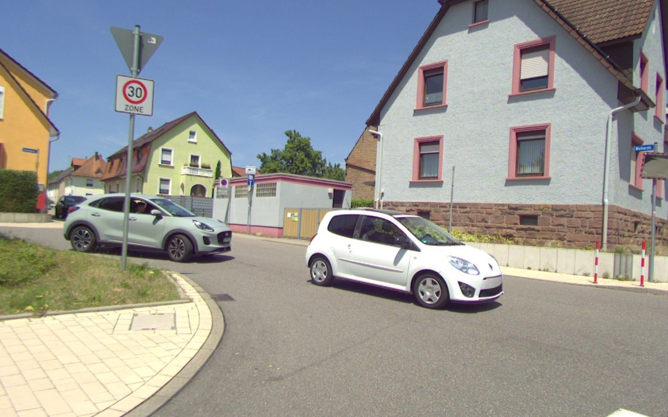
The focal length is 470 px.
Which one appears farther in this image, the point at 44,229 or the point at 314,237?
the point at 44,229

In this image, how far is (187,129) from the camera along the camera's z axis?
47179 millimetres

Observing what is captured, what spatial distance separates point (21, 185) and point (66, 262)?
14.2m

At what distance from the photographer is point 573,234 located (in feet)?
48.0

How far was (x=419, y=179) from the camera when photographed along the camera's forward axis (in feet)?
61.1

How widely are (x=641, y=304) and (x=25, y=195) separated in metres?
21.9

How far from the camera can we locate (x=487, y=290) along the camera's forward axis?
282 inches

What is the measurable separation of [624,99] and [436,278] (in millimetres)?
10815

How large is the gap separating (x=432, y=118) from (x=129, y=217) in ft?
39.2

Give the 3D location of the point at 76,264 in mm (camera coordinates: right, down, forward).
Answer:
(-4401, 925, 7879)

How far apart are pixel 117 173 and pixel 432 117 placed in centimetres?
4269

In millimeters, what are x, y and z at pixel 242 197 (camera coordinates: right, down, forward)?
(-5512, -604, 27916)

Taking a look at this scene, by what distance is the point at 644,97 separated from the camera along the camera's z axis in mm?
14165

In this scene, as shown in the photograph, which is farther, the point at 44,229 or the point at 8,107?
the point at 8,107

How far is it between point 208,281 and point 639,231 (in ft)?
48.2

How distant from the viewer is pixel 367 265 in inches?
321

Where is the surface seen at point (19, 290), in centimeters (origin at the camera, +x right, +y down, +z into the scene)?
(-416, 105, 608)

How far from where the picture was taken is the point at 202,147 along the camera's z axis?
48159 millimetres

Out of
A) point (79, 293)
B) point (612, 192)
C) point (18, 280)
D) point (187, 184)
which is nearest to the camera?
point (79, 293)

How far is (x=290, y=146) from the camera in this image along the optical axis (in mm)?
50417

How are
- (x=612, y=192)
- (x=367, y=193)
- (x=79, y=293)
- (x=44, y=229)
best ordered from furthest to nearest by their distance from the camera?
(x=367, y=193), (x=44, y=229), (x=612, y=192), (x=79, y=293)

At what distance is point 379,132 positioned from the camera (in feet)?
66.2

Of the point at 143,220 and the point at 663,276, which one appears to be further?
the point at 663,276
